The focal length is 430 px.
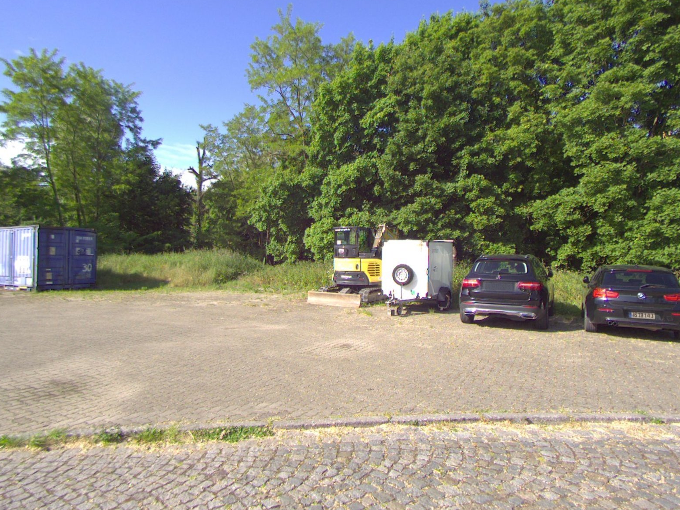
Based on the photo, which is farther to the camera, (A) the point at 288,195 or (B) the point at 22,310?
(A) the point at 288,195

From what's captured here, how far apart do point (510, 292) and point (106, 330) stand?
839cm

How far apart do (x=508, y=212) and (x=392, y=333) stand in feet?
68.5

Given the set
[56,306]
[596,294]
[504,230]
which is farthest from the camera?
[504,230]

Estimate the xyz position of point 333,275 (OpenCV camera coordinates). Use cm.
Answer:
(-24, 69, 1475)

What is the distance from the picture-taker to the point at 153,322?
910 centimetres

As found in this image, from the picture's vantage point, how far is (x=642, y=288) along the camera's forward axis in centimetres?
855

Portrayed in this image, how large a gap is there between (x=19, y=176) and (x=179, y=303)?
25.2m

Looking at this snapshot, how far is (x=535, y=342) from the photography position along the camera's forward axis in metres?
8.02

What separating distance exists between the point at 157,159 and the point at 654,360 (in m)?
40.9

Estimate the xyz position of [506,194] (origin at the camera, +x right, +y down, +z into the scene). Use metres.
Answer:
(8.68, -3.02, 23.06)

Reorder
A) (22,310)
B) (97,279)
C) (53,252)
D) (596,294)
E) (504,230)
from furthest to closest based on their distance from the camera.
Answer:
(504,230), (97,279), (53,252), (22,310), (596,294)

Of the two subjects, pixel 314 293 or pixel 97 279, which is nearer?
pixel 314 293

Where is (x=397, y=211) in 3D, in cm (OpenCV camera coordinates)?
(300, -218, 2272)

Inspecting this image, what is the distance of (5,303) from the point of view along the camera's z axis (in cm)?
1136

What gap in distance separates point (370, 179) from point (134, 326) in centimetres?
2173

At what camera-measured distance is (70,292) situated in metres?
14.6

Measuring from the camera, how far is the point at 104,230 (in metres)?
33.1

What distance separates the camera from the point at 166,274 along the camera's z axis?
66.7ft

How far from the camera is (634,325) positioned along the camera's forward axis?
32.5ft

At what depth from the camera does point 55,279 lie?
1704 cm

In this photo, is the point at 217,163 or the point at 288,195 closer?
the point at 288,195

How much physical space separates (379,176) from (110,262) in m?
16.0
